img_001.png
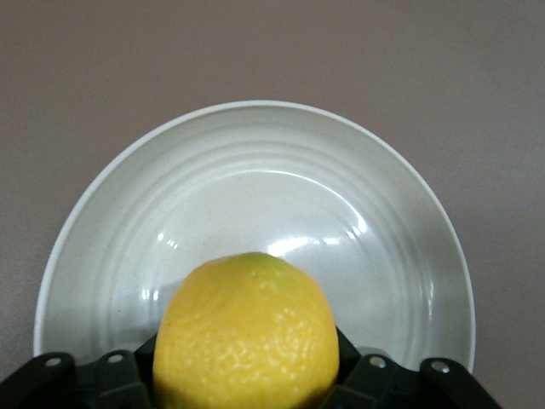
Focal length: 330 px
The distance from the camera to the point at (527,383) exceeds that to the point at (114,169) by 51 millimeters.
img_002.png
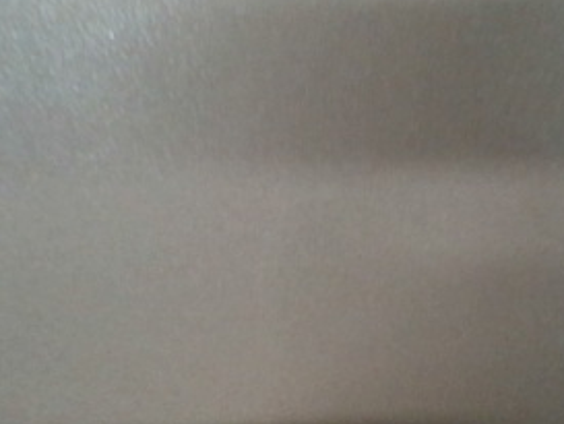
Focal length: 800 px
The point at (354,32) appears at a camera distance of 147 millimeters.
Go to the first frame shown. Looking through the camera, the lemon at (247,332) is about 103 millimeters away.
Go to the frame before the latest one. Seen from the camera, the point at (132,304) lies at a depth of 146 millimeters.
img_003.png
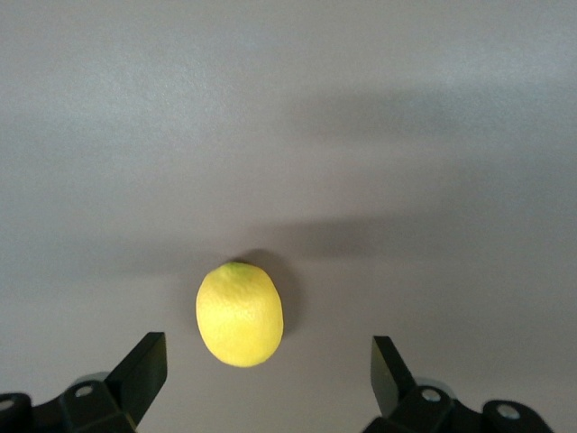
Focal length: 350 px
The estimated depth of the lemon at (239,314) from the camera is 235 millimeters.
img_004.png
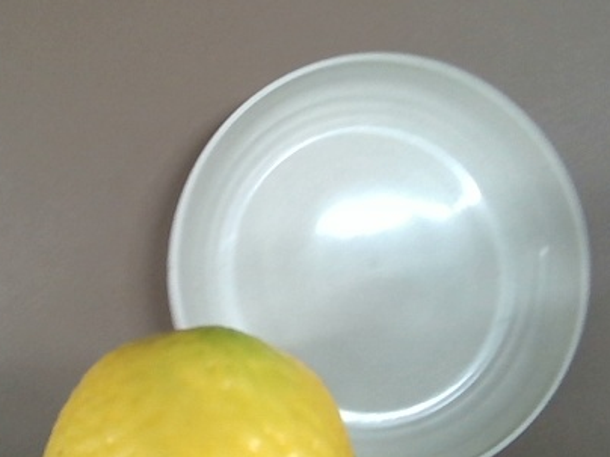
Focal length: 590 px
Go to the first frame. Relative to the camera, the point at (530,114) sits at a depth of 239 millimeters.
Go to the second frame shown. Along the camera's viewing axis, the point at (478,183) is 150 millimeters out.
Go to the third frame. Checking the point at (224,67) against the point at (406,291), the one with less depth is the point at (224,67).
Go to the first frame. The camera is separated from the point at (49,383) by 99 millimeters.
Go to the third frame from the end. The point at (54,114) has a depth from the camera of 155 millimeters.
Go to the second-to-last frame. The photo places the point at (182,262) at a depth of 286 millimeters.
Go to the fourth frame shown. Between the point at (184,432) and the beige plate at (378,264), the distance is 192 millimeters.
